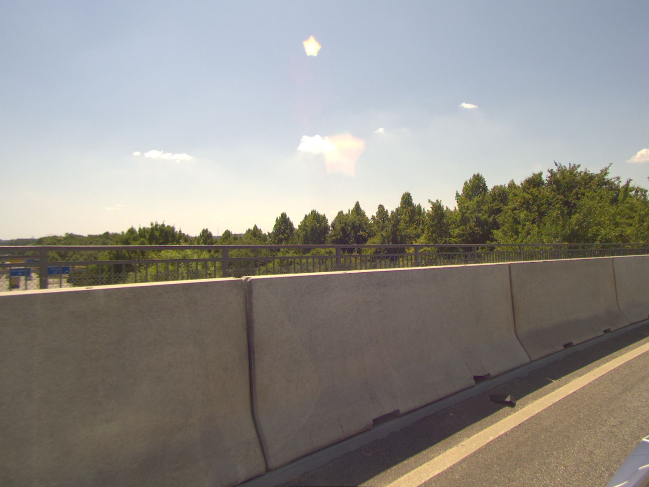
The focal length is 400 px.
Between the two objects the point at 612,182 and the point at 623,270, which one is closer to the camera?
the point at 623,270

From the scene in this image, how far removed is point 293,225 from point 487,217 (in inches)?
1843

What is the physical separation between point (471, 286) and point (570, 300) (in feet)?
8.21

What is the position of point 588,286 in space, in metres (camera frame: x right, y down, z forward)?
(4.05, 0.63, 6.11)

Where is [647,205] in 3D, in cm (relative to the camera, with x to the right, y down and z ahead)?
(1530, -174, 1877)

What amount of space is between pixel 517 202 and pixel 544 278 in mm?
25122

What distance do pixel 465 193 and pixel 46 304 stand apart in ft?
141

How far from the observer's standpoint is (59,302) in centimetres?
443

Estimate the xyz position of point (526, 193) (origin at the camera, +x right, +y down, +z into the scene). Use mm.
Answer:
(13783, -3267, 27172)

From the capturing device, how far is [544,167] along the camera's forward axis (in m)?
29.1

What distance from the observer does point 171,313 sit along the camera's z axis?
24.5m

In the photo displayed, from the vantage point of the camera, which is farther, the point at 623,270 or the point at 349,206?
the point at 349,206

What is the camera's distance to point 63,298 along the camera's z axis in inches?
178

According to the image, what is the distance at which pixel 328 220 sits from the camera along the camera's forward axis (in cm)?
7135

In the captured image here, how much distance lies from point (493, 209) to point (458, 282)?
37.4 m

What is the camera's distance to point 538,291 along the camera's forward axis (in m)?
5.16

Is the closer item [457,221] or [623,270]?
[623,270]

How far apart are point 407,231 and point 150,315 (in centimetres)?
3113

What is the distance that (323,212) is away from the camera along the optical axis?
7104 centimetres

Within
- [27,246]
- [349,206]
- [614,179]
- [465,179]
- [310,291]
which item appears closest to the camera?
[27,246]

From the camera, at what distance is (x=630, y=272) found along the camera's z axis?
23.7 ft

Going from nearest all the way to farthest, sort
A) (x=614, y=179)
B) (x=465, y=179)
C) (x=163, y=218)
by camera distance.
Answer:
1. (x=614, y=179)
2. (x=465, y=179)
3. (x=163, y=218)

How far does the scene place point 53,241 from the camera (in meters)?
4.45
